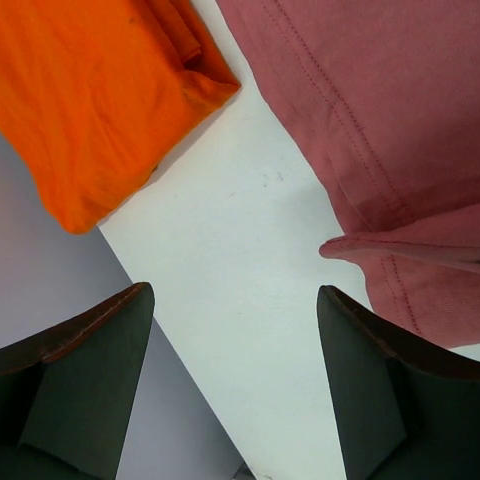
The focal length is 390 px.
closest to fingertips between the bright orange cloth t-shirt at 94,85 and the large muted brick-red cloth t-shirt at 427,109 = large muted brick-red cloth t-shirt
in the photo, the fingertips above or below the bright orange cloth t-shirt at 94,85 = below
